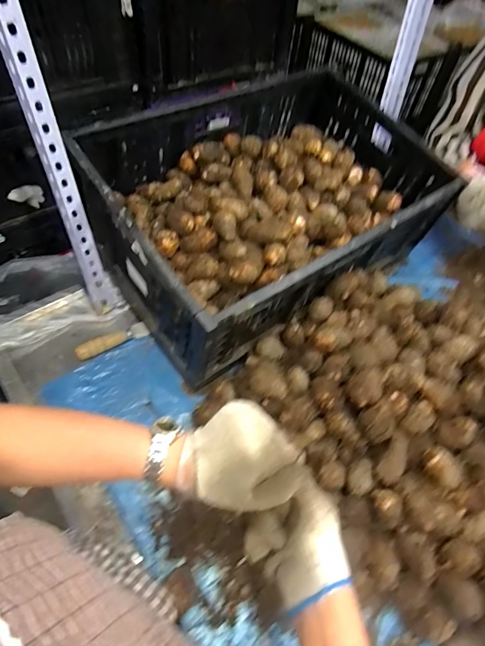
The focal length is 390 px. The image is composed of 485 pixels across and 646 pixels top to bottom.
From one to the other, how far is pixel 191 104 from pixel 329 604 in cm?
73.0

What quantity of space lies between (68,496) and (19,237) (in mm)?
638

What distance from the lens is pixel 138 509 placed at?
21.18 inches

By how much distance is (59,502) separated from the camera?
529 mm

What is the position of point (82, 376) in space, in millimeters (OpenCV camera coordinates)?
(-268, 89, 648)

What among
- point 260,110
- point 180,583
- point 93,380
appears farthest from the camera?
point 260,110

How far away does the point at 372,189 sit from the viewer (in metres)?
0.785

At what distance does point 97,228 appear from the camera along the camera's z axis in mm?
704

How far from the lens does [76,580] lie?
0.267 metres

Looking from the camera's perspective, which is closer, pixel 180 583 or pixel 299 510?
pixel 299 510

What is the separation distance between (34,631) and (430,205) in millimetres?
717

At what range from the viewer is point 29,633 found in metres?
0.212

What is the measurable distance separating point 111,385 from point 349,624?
47.7 cm

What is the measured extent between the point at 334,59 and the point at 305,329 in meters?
1.237

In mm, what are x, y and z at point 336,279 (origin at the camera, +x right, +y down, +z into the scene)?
(166, -77, 683)

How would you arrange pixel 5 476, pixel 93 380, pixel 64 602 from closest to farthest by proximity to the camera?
pixel 64 602 → pixel 5 476 → pixel 93 380

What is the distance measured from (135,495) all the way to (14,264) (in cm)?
64.7

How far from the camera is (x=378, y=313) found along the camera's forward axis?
2.198 ft

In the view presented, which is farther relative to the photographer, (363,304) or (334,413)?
(363,304)

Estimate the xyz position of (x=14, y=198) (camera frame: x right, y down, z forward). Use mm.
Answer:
(-501, -273, 849)

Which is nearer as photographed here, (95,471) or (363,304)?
(95,471)

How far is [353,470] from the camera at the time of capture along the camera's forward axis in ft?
1.762

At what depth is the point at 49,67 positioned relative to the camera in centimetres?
73.2
